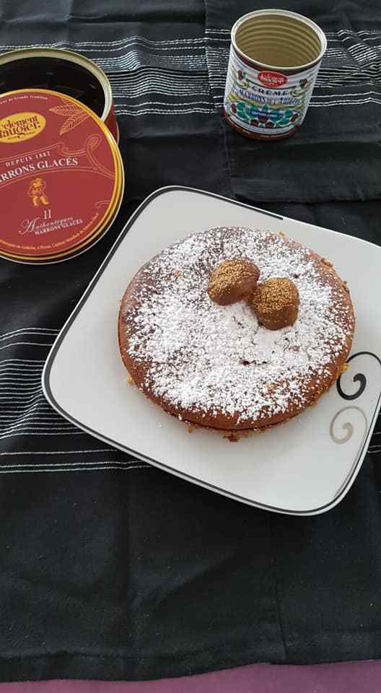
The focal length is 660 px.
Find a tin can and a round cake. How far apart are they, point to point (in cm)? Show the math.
Tin can: at (271, 73), depth ≈ 56.7 cm
Round cake: at (231, 335), depth ≈ 50.1 cm
Gap in the image plane ≈ 22.8 cm
Depth gap = 56.7 − 50.1 = 6.6 cm
Distance = √(gap in the image plane² + depth gap²) = √(22.8² + 6.6²) = 23.7 cm
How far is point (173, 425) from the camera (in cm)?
50.3
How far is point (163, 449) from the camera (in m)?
0.493
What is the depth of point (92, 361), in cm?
51.8
